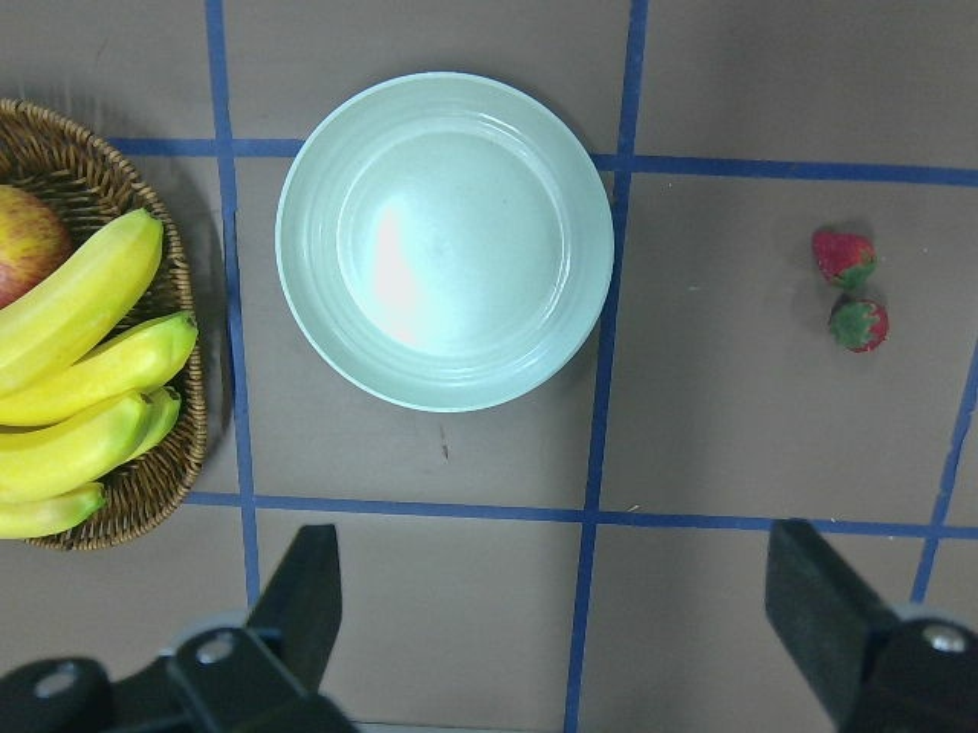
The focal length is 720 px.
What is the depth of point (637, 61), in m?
0.407
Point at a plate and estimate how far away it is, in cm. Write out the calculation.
Position in the image: (446, 243)
Edges: (425, 74), (462, 410)
Size in the image = sqrt((462 - 425)**2 + (410 - 74)**2) = 338 px
Real size ~ 19.5 cm
Distance = focal length * real size / size in the image = 720 * 19.5 / 338 = 41.5 cm
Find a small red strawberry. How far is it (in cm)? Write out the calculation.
Position in the image: (844, 255)
Edges: (839, 285), (846, 234)
Size in the image = sqrt((846 - 839)**2 + (285 - 234)**2) = 51 px
Real size ~ 3.0 cm
Distance = focal length * real size / size in the image = 720 * 3.0 / 51 = 42.4 cm
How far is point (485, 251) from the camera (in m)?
0.435
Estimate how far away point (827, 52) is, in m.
0.404
